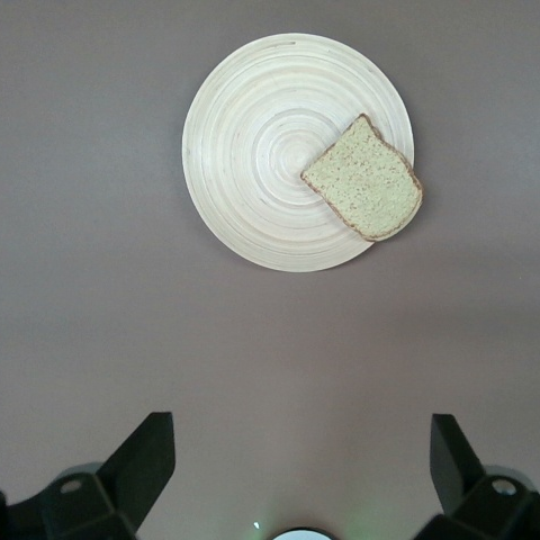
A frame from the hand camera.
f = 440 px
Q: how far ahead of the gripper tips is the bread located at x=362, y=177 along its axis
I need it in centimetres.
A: ~41.3 cm.
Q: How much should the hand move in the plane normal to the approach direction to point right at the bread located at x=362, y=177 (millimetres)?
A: Right: 52 mm, then up: 152 mm.
